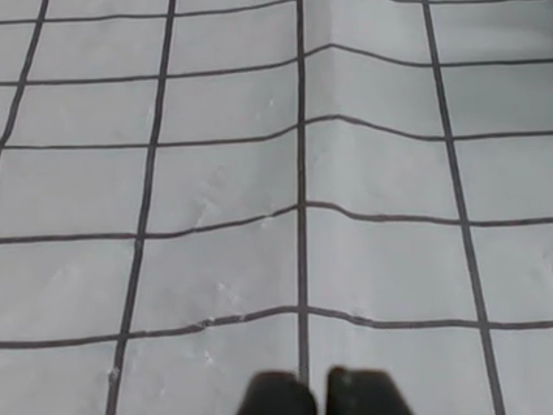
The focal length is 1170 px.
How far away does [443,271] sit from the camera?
12.38 inches

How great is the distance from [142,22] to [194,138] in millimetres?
75

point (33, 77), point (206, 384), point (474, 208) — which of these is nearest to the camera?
point (206, 384)

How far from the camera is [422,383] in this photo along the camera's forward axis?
11.29 inches

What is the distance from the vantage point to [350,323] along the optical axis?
0.302 metres

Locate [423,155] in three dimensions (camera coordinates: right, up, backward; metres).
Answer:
(0.044, 0.016, -0.352)

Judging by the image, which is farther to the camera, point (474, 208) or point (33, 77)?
point (33, 77)

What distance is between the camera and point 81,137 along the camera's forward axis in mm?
370

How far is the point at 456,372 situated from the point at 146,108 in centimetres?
14.6

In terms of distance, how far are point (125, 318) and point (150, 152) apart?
2.73 inches

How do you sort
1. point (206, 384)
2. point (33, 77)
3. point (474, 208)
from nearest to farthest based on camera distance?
point (206, 384) → point (474, 208) → point (33, 77)

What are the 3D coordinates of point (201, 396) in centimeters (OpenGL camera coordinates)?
(-1.8, -4.6, -28.8)

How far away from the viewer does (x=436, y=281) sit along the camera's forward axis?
1.024 feet

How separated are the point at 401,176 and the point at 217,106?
0.230 feet

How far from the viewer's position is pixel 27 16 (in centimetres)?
42.8

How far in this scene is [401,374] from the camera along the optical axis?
0.948 ft

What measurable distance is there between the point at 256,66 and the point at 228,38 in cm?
2.3

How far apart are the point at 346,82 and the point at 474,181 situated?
5.8 centimetres

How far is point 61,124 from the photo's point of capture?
377 mm

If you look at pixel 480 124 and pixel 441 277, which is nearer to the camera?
pixel 441 277

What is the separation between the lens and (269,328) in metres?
0.302

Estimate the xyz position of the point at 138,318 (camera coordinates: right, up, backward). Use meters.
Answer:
(-0.036, -0.029, -0.310)

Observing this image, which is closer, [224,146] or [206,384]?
[206,384]
